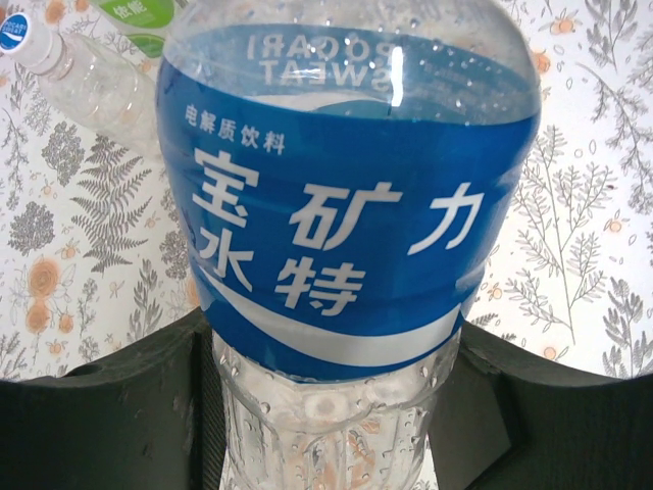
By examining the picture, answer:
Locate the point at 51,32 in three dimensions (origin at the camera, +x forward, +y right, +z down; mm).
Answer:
(262, -179, -141)

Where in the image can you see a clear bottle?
[97, 87]

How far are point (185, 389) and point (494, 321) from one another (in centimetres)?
27.4

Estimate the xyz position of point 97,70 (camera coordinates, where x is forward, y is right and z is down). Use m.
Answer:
(0.292, -0.166, -0.129)

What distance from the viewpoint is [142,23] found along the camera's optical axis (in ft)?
1.15

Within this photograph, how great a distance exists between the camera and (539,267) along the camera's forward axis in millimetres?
306

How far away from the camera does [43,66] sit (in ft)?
0.87

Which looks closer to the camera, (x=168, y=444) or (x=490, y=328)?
(x=168, y=444)

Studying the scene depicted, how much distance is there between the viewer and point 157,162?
40.6 cm

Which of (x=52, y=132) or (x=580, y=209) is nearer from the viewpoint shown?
(x=580, y=209)

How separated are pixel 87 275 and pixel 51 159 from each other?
0.14 m

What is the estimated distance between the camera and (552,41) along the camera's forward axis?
32.8 centimetres

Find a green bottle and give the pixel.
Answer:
[138, 10]

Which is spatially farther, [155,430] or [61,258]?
[61,258]

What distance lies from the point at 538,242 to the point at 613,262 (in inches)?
2.10

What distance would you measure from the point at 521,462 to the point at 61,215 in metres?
0.48

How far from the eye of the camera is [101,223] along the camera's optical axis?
16.26 inches

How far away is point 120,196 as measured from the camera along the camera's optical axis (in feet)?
1.35

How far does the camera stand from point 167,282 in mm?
384
